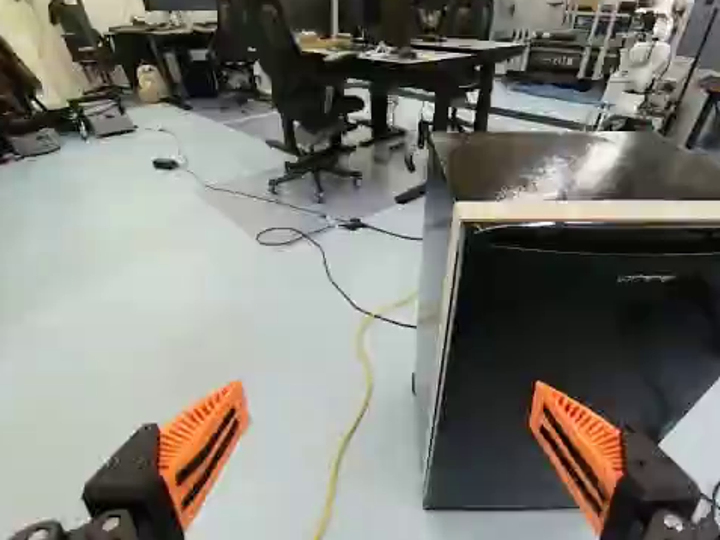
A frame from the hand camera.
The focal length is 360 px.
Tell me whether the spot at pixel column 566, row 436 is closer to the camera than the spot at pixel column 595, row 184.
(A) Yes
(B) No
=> (A) Yes
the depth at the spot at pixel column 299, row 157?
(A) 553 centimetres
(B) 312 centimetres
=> (B) 312 centimetres
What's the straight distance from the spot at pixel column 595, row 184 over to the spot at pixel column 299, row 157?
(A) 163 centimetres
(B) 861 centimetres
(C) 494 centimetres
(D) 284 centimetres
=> (D) 284 centimetres
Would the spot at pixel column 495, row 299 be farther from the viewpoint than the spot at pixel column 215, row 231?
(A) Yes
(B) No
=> (B) No
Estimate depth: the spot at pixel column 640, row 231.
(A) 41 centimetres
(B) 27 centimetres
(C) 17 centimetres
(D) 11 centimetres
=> (A) 41 centimetres
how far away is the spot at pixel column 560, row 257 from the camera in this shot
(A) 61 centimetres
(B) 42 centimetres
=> (B) 42 centimetres
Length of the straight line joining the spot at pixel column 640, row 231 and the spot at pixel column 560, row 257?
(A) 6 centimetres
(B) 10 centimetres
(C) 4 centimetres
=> (B) 10 centimetres
